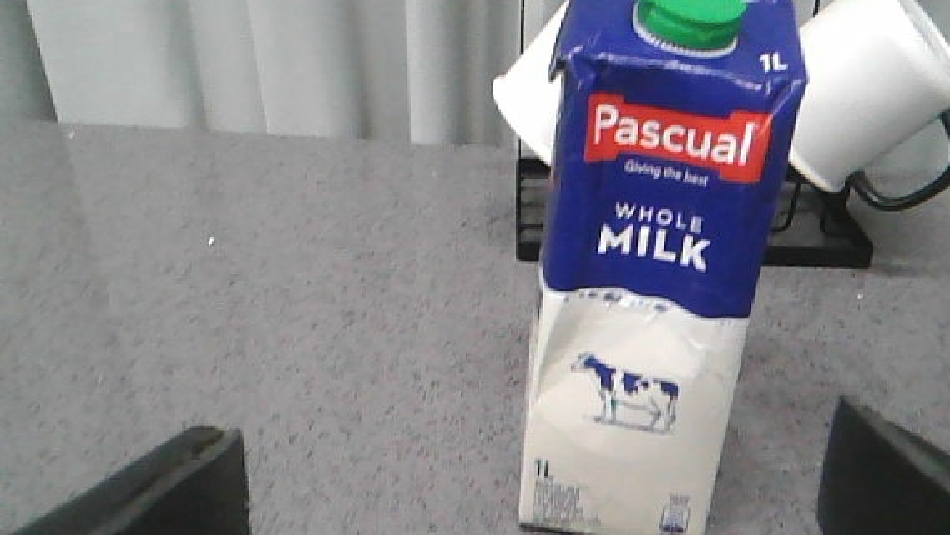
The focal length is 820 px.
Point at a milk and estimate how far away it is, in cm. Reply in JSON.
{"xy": [673, 132], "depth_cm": 24.4}
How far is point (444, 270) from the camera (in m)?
0.505
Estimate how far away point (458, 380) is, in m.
0.413
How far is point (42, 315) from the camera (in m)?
0.450
